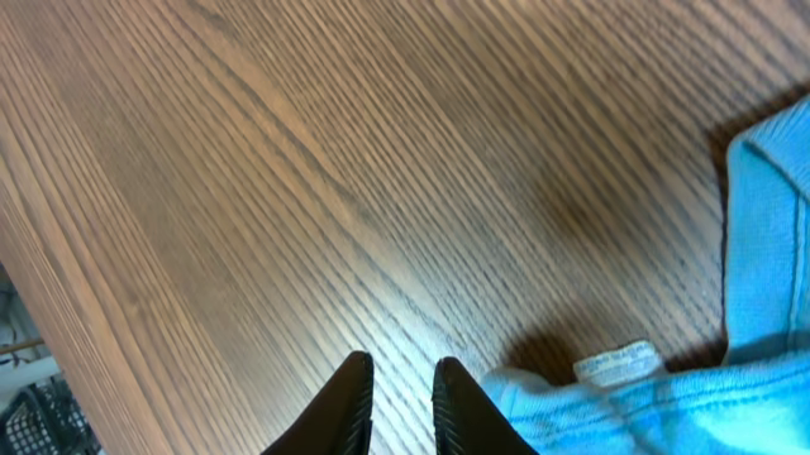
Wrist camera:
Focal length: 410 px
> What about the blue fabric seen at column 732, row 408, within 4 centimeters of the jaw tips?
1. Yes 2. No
2.
